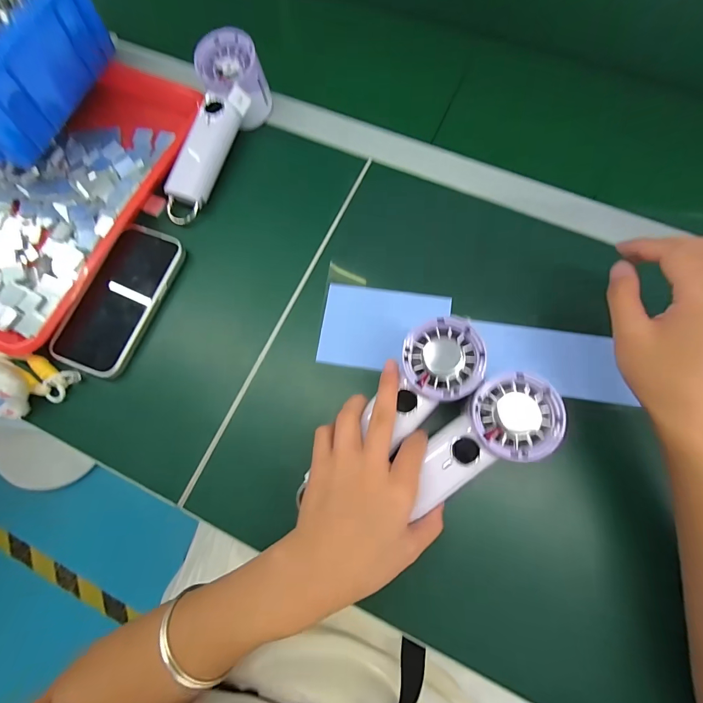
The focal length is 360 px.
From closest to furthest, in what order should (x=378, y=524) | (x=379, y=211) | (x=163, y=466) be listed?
(x=378, y=524) → (x=163, y=466) → (x=379, y=211)

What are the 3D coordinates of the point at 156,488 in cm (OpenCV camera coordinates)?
(-16.8, 11.7, 31.1)

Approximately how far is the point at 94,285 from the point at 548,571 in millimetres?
532

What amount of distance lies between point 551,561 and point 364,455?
26.2 centimetres

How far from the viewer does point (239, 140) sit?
1.326ft

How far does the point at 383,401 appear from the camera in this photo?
0.277 m

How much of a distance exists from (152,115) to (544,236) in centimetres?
45.9

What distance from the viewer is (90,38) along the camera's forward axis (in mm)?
383

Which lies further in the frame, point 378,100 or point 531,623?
point 378,100

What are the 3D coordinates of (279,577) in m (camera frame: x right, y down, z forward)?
(-0.047, 0.148, 0.238)

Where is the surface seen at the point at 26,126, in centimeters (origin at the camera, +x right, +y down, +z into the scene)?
(-31.4, -21.7, 35.0)

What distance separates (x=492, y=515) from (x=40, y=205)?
0.594 meters

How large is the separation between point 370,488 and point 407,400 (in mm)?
73

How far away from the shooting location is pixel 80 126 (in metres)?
0.414

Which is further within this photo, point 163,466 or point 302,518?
point 163,466

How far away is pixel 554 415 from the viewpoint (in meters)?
0.261

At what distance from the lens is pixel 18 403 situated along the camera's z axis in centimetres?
31.9

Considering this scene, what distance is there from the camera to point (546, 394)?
264 mm

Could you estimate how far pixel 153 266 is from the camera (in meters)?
0.358

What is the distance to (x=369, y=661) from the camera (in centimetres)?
34.8

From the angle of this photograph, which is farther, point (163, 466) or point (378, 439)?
point (163, 466)

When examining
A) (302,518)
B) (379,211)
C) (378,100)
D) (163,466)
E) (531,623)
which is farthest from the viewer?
(378,100)

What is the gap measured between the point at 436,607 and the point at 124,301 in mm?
454
